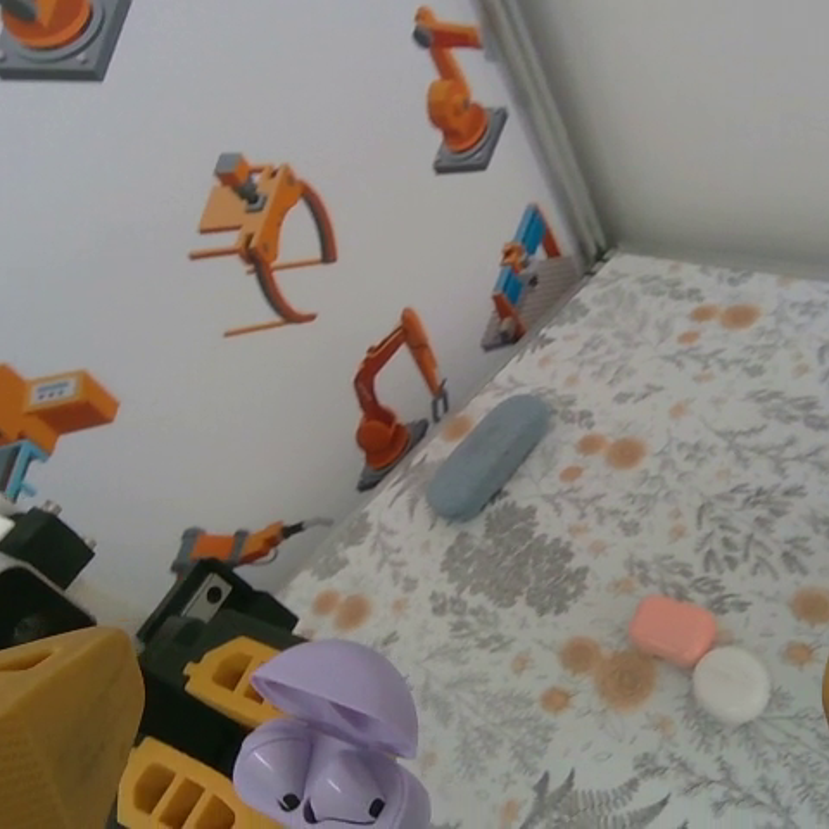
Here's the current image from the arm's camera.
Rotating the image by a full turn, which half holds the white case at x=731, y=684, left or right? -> Right
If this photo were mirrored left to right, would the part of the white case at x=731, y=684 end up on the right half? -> No
